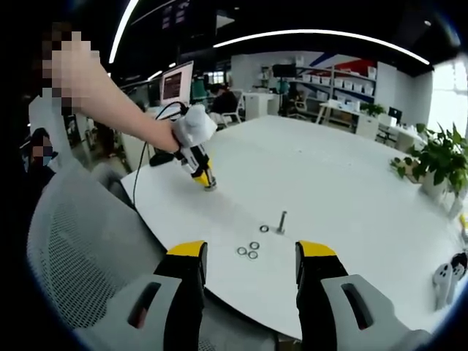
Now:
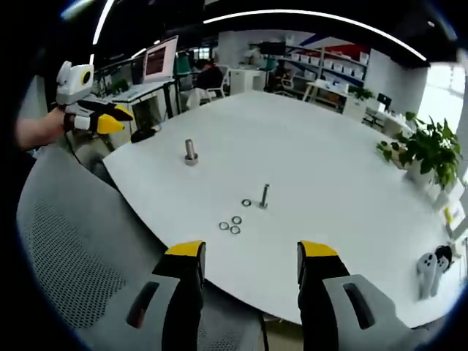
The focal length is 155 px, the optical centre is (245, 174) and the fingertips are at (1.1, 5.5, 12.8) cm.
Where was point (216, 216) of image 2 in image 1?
[234, 241]
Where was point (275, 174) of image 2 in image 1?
[292, 200]
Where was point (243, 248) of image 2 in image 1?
[260, 272]
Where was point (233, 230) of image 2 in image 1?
[251, 255]
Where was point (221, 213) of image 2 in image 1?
[239, 238]
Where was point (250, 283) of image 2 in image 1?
[265, 304]
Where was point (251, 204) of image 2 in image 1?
[268, 230]
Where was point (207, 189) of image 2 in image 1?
[225, 215]
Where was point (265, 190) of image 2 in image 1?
[283, 217]
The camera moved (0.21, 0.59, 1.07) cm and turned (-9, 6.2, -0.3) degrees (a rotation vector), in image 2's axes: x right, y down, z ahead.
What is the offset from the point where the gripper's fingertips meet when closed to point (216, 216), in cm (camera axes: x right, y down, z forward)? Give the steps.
Match in image 1: (234, 241)
Lens distortion: small
Corrected for the turn = (234, 241) rotated by (9, -6.2, 0.3) degrees = (218, 214)
Disparity in x = 218 - 216 = 2 px, too small to triangulate
Depth ~ 28.6 cm
Right of the camera ~ -5.6 cm
Down from the camera ~ 8.0 cm
From the fingertips = (right, down, depth) - fingertips = (-5.6, 8.0, 28.6) - (1.1, 5.5, 12.8) = (-6.7, 2.5, 15.8) cm
Would closing now pinch that exact spot? no
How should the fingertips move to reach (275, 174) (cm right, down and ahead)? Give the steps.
Match in image 1: (292, 200)
Lens distortion: small
Corrected for the turn = (292, 200) rotated by (9, -6.2, 0.3) degrees = (274, 175)
Disparity in x = 274 - 275 = -1 px, too small to triangulate
Depth ~ 38.3 cm
Right of the camera ~ 7.6 cm
Down from the camera ~ 0.0 cm
From the fingertips = (right, down, depth) - fingertips = (7.6, 0.0, 38.3) - (1.1, 5.5, 12.8) = (6.5, -5.5, 25.5) cm
Would closing now pinch that exact spot? no
